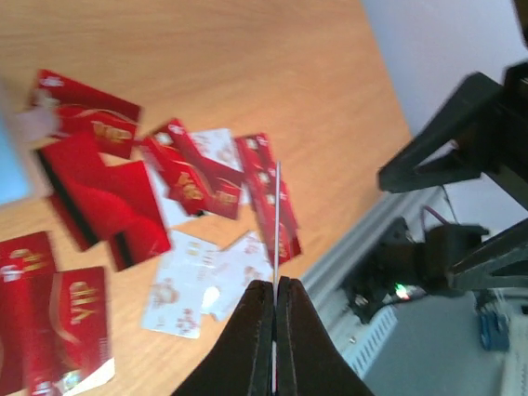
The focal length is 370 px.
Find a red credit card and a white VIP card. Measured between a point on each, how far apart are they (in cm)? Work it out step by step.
Red credit card: pixel (84, 108), depth ≈ 30.0 cm
White VIP card: pixel (183, 277), depth ≈ 32.9 cm
Gap across the image ≈ 16.7 cm
Depth gap = 32.9 - 30.0 = 2.9 cm
Total distance = √(gap across the image² + depth gap²) = √(16.7² + 2.9²) = 16.9 cm
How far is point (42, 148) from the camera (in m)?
0.27
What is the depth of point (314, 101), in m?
0.52
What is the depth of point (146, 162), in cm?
32.8
